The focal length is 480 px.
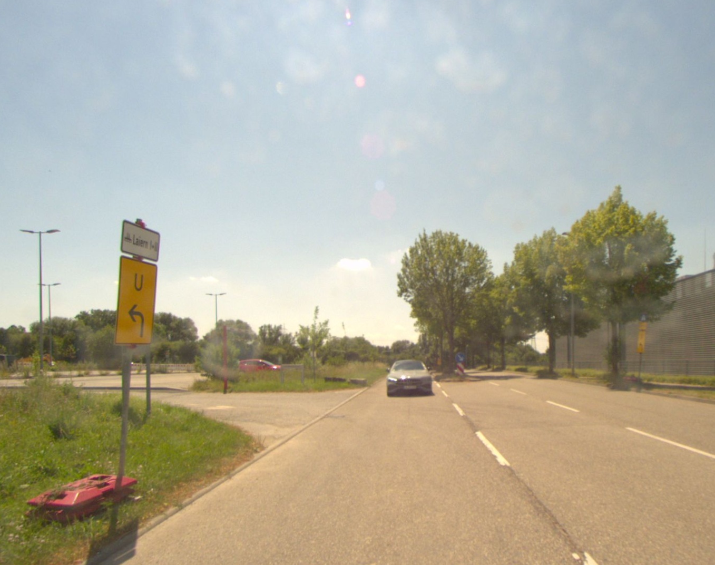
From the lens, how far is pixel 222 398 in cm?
1851

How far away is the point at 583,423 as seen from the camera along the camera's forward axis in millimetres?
10186

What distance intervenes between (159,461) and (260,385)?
15.8 meters

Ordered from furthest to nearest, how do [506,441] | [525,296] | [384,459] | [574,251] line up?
1. [525,296]
2. [574,251]
3. [506,441]
4. [384,459]

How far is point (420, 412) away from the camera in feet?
45.2

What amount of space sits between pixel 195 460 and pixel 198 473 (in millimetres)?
743

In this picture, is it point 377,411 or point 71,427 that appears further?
point 377,411

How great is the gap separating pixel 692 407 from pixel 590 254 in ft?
30.5

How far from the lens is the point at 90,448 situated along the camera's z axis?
7827 millimetres

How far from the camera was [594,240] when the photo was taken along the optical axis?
19366 mm

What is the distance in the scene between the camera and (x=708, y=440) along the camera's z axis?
754 centimetres

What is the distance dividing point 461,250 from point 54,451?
31.5 metres

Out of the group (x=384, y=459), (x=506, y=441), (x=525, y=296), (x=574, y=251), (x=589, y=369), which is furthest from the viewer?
(x=589, y=369)

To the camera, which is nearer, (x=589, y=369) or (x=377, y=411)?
(x=377, y=411)

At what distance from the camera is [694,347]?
32323 millimetres

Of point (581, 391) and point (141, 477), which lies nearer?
point (141, 477)

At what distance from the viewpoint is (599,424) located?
10.00m

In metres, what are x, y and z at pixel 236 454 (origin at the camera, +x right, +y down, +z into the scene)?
(-2.01, 2.91, 8.05)

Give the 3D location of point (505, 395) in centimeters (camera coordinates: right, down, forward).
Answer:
(595, 446, 1815)

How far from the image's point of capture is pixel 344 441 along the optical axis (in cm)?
940

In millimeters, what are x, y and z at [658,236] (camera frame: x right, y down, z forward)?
(12275, -1887, 18717)

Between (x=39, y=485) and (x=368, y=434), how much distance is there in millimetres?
6006

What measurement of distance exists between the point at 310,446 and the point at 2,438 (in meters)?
5.02
